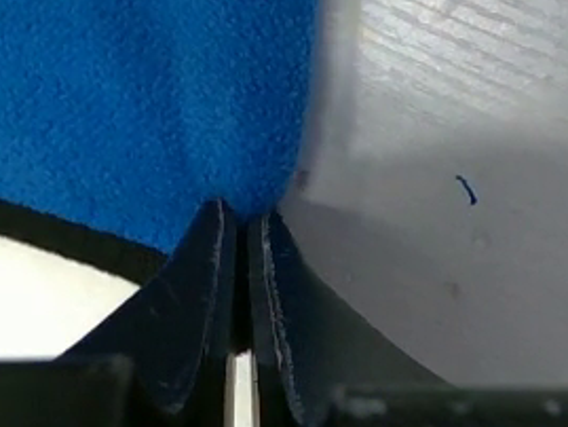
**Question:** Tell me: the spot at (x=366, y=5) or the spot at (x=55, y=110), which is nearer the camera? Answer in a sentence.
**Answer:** Between the spot at (x=366, y=5) and the spot at (x=55, y=110), the one closer to the camera is the spot at (x=366, y=5).

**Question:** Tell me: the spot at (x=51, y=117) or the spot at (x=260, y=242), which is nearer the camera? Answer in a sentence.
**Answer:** Between the spot at (x=51, y=117) and the spot at (x=260, y=242), the one closer to the camera is the spot at (x=260, y=242).

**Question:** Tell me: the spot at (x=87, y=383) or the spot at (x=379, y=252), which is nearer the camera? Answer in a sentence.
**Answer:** Between the spot at (x=87, y=383) and the spot at (x=379, y=252), the one closer to the camera is the spot at (x=87, y=383).

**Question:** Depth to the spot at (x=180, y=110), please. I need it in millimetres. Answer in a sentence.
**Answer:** The distance between the lens and the spot at (x=180, y=110) is 147 mm.

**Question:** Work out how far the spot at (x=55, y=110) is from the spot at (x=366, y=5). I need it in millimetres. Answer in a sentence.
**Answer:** The estimated distance from the spot at (x=366, y=5) to the spot at (x=55, y=110) is 67 mm.

